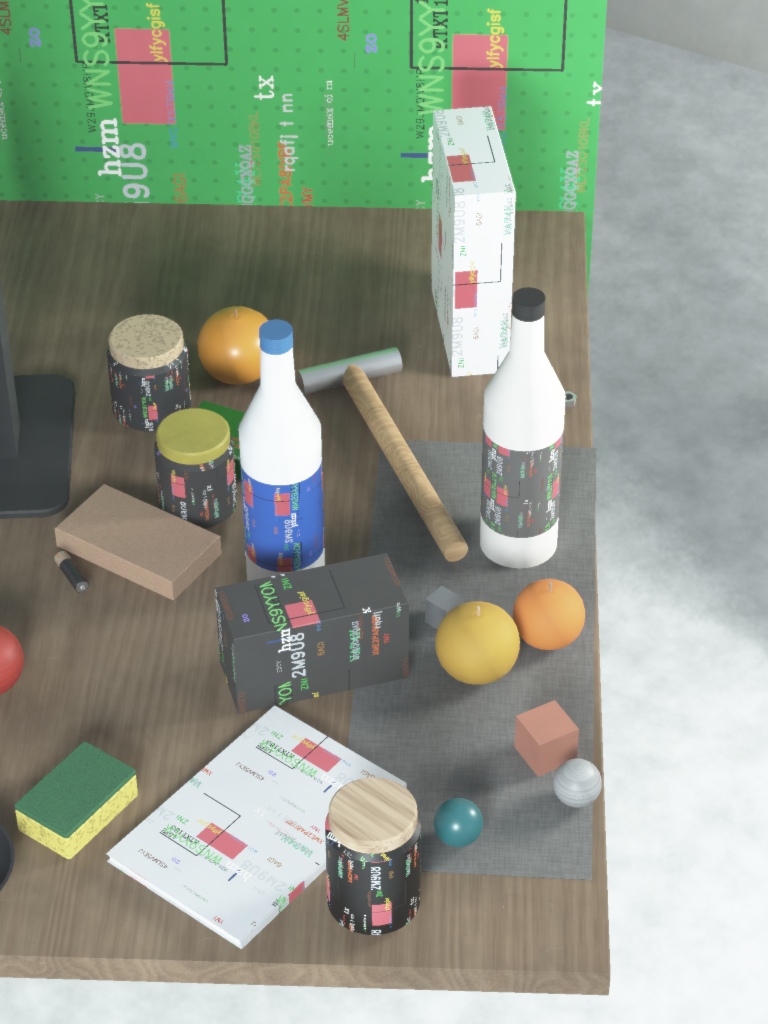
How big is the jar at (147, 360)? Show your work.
Actual size: about 11.8 cm
Edges: (143, 315), (154, 430)
Apparent size = sqrt((154 - 143)^2 + (430 - 315)^2) = 116 px
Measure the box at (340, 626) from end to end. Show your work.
Actual size: about 18.0 cm
Edges: (219, 652), (408, 613)
Apparent size = sqrt((408 - 219)^2 + (652 - 613)^2) = 193 px
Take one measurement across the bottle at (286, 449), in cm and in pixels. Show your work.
Actual size: about 7.4 cm
Edges: (240, 451), (320, 448)
Apparent size = sqrt((320 - 240)^2 + (451 - 448)^2) = 80 px
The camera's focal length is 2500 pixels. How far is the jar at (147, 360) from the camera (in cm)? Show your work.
Distance from the camera = focal length * actual size / apparent size = 2500 * 11.8 / 116 = 254.3 cm
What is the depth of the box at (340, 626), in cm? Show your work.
Distance from the camera = focal length * actual size / apparent size = 2500 * 18.0 / 193 = 233.2 cm
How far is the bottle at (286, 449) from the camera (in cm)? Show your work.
Distance from the camera = focal length * actual size / apparent size = 2500 * 7.4 / 80 = 231.2 cm
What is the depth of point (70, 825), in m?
2.150
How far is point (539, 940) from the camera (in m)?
2.097
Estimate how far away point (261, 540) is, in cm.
235.6
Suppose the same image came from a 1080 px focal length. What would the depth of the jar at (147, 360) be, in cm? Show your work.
Distance from the camera = focal length * actual size / apparent size = 1080 * 11.8 / 116 = 109.9 cm
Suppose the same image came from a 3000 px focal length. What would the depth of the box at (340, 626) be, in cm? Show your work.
Distance from the camera = focal length * actual size / apparent size = 3000 * 18.0 / 193 = 279.8 cm
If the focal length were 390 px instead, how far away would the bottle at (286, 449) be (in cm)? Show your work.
Distance from the camera = focal length * actual size / apparent size = 390 * 7.4 / 80 = 36.1 cm
